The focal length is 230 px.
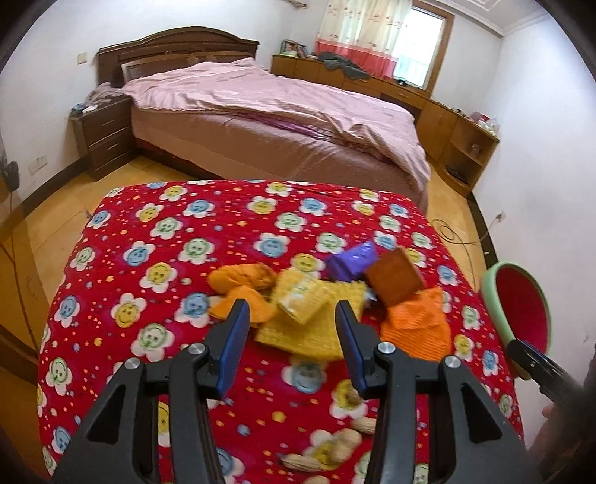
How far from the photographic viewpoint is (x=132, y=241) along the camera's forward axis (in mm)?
227

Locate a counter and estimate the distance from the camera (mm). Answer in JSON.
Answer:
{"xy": [194, 231], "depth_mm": 257}

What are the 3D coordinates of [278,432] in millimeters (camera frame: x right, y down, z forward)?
(-13, 142, 131)

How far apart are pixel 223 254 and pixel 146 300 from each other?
0.10 metres

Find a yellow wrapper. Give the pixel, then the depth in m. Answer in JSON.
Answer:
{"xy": [302, 317], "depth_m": 0.168}

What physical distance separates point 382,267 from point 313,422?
0.502ft

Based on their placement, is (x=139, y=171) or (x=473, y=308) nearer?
(x=473, y=308)

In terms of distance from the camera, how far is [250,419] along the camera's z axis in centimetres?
13.6

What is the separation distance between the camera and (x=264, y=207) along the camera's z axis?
308mm

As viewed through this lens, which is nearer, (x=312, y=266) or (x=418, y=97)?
(x=312, y=266)

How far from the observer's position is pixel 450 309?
238 mm

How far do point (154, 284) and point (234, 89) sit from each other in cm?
144.0

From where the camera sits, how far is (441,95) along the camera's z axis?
2198 millimetres

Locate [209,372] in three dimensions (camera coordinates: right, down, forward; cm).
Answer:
(-3.0, 4.4, 6.7)

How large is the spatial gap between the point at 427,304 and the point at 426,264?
0.375 ft

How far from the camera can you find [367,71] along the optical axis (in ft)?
7.93

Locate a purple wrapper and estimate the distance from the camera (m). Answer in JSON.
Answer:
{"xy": [352, 259], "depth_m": 0.242}

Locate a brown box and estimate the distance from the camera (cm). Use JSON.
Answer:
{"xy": [395, 281], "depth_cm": 20.3}

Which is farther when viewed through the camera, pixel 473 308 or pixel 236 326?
pixel 473 308

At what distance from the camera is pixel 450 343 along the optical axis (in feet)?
0.67

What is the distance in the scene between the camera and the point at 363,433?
0.439ft
